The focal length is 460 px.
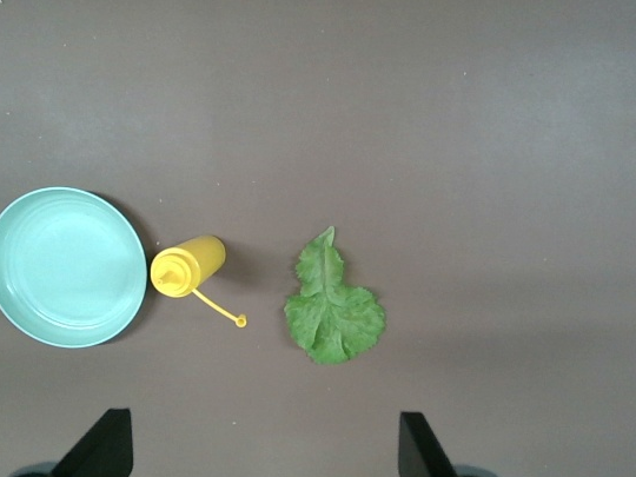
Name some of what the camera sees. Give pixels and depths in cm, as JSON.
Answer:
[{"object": "lettuce", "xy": [331, 307], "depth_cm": 55.7}]

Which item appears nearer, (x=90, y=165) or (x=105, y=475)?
(x=105, y=475)

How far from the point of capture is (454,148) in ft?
1.80

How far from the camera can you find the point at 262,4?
52.6 centimetres

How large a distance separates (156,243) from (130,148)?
0.12 m

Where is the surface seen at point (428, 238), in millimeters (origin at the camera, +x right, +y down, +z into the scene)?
(133, 0, 559)

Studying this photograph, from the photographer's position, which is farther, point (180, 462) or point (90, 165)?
point (180, 462)

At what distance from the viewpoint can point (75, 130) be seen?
53.9 centimetres

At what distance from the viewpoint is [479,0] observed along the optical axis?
0.53 m

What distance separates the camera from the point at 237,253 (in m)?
0.56

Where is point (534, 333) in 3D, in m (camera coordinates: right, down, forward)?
(0.270, 0.120, 0.574)

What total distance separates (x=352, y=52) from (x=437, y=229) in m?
0.23

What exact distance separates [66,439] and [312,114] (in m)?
0.54

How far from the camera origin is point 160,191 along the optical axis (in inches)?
21.61

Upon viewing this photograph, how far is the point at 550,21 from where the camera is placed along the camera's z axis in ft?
1.75

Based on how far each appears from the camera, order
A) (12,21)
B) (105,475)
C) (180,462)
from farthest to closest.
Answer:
(180,462), (12,21), (105,475)

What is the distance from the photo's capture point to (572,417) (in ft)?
1.93

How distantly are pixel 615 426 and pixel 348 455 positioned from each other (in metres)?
0.35
